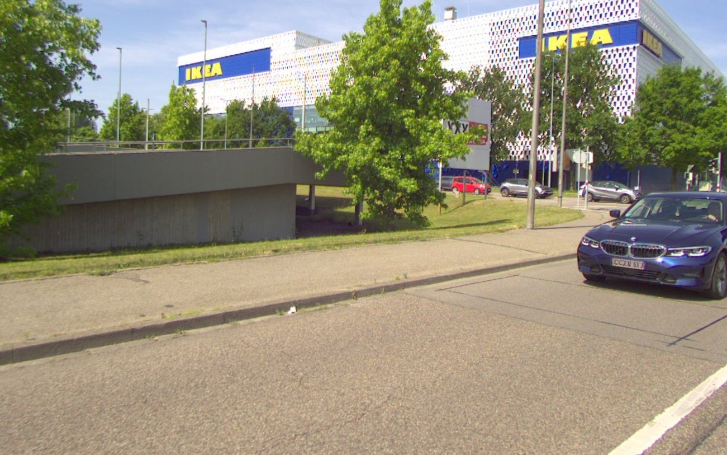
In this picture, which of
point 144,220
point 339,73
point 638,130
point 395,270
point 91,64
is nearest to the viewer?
point 395,270

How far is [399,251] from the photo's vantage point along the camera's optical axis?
34.6ft

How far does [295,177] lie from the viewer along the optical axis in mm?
19953

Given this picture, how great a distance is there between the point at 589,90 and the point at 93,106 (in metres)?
70.2

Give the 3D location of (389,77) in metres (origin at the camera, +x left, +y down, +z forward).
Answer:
(-0.79, -4.52, 17.27)

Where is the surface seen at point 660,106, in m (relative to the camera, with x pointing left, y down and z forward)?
(-34.18, -13.64, 66.65)

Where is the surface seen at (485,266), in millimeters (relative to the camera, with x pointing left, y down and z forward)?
(-2023, 618, 9610)

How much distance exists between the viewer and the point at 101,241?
15470 mm

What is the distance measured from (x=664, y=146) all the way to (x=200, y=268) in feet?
230

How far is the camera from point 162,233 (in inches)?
667

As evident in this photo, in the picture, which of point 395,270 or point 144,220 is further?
point 144,220

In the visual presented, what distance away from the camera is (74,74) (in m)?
11.1

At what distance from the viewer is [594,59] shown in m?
71.9

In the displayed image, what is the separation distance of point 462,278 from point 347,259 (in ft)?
6.12

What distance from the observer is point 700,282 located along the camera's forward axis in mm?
7780

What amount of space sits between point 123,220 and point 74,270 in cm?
932

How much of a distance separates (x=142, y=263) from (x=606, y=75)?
75.7 meters

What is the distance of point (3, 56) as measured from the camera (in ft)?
30.0

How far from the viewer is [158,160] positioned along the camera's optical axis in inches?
618

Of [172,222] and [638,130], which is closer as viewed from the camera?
[172,222]

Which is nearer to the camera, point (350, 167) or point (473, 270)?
point (473, 270)

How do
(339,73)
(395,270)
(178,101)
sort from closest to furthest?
(395,270)
(339,73)
(178,101)

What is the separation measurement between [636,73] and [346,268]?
85.9m
